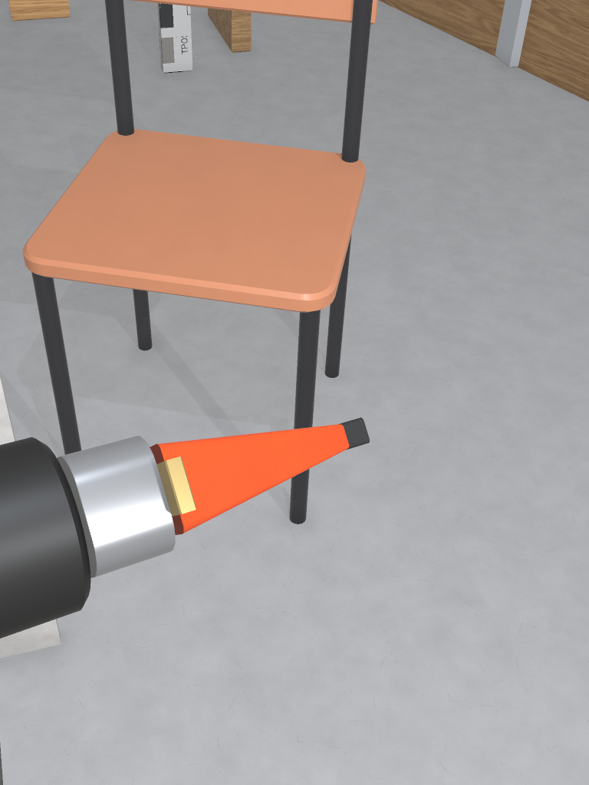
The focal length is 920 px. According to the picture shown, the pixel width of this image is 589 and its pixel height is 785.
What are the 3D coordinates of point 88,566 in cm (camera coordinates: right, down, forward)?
(-6.7, 5.7, 29.9)

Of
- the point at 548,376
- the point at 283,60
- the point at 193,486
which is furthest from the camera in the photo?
the point at 283,60

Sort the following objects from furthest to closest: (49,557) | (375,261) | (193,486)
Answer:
(375,261) > (193,486) > (49,557)

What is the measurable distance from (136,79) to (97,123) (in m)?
0.319

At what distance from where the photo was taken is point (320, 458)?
1.158 ft

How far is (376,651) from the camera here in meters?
1.333

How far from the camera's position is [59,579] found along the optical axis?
293 millimetres

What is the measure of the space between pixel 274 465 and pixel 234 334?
1552 millimetres

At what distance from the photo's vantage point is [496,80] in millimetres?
2921

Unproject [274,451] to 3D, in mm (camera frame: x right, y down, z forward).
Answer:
(-7, 22, 342)

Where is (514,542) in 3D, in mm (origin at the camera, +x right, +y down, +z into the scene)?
(360, 245, 1496)

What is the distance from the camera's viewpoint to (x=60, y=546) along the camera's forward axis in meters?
0.290

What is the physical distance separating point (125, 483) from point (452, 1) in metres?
3.211

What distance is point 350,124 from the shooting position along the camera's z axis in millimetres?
1444

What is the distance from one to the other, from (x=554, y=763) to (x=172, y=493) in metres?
1.095

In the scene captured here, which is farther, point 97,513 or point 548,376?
point 548,376

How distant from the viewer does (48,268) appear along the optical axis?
1246mm

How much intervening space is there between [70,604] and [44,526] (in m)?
0.031

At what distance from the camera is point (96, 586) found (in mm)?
1400

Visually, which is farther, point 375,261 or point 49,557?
point 375,261

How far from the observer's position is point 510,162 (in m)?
2.501

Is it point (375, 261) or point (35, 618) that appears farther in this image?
point (375, 261)

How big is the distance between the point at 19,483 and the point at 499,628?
119.4 centimetres
